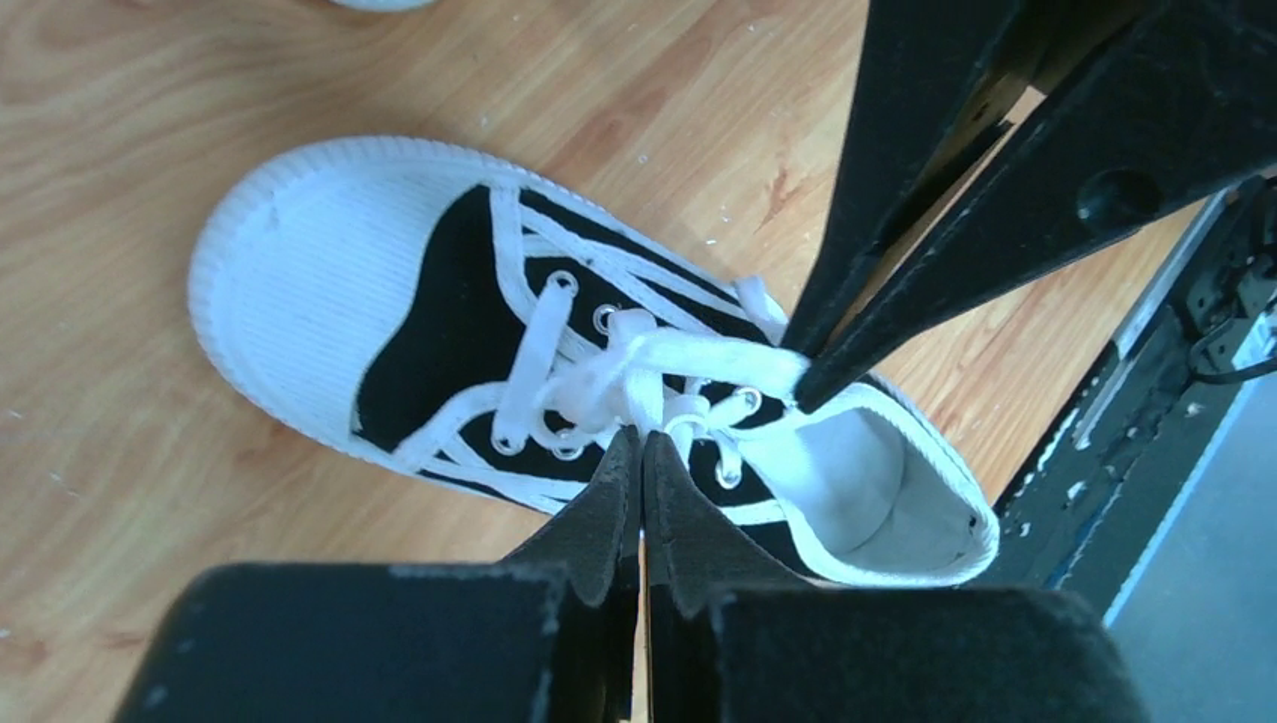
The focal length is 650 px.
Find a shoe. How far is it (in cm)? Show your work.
Location: (437, 312)
Edges: (205, 230), (987, 504)
Size in the image = sqrt((987 - 205)^2 + (504 - 230)^2) = 829 px
True size: about 23.3 cm
Distance from the camera = focal length * true size / size in the image = 650 * 23.3 / 829 = 18.3 cm
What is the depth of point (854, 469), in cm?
21.8
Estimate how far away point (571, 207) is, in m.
0.190
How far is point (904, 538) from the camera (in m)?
0.217
